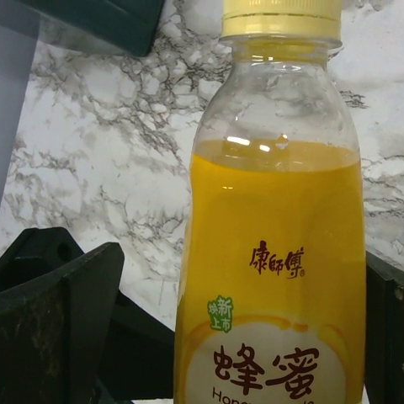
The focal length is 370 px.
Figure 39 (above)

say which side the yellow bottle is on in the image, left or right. right
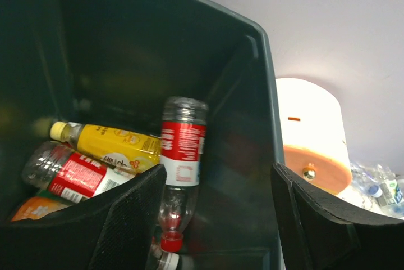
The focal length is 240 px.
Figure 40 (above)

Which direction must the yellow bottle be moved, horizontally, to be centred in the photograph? right
